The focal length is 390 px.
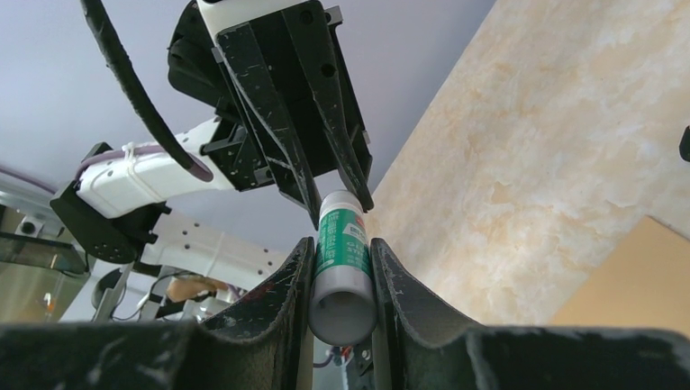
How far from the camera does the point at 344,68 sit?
0.245 meters

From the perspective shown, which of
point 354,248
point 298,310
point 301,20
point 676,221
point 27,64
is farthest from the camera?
point 27,64

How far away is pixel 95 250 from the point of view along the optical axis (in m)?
0.478

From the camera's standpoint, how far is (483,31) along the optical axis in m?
0.662

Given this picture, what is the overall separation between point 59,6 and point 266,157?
0.638 meters

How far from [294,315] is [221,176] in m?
0.319

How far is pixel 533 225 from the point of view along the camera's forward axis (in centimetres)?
39.6

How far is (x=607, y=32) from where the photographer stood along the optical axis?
407mm

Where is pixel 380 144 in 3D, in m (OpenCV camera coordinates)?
(0.077, -0.108, 0.835)

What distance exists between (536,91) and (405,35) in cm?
33.8

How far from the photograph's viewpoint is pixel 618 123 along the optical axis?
351mm

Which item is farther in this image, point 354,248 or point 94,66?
point 94,66

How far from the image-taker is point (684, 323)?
0.248m

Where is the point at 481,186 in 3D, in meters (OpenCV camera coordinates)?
(0.177, -0.010, 0.498)

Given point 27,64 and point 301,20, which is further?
point 27,64

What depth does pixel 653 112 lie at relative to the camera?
12.78 inches

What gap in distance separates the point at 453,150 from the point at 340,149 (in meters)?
0.439

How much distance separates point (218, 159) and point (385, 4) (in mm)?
510

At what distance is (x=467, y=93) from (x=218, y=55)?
48.8 cm

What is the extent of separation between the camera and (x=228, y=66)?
8.43 inches

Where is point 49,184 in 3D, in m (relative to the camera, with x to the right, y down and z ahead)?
(-0.582, -0.021, 0.776)

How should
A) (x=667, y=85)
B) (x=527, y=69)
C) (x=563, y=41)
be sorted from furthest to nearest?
(x=527, y=69) → (x=563, y=41) → (x=667, y=85)

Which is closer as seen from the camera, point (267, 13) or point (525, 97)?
point (267, 13)
